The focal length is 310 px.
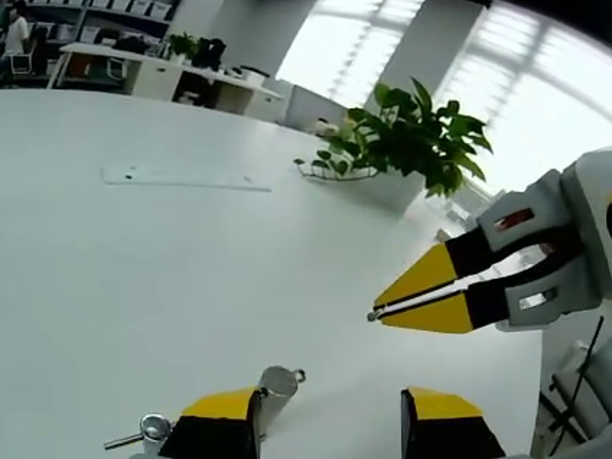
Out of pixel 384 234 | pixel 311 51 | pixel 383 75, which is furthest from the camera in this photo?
pixel 311 51

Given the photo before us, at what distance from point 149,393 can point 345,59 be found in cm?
373.0

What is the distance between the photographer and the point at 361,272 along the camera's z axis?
426 millimetres

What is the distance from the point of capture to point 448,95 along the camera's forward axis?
230.5 centimetres

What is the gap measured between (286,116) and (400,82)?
1641 millimetres

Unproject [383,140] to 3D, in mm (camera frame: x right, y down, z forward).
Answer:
(195, -231, 746)

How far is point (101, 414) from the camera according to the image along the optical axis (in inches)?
5.01

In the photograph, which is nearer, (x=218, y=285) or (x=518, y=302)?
(x=518, y=302)

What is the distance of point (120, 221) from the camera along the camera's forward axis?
0.289m

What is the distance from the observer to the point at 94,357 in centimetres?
15.7

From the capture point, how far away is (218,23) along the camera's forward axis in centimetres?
424.9

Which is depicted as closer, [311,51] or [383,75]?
[383,75]

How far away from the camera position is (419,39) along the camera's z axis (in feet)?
7.941

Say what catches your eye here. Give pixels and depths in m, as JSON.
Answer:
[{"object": "white power strip", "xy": [186, 179], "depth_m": 0.440}, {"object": "potted plant", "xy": [416, 136], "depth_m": 0.704}]

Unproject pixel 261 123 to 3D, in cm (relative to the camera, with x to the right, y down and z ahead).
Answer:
(-17.0, -40.5, 110.7)

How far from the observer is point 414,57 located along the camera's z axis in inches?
96.96

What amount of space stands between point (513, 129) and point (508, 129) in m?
0.038

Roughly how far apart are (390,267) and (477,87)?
8.087ft
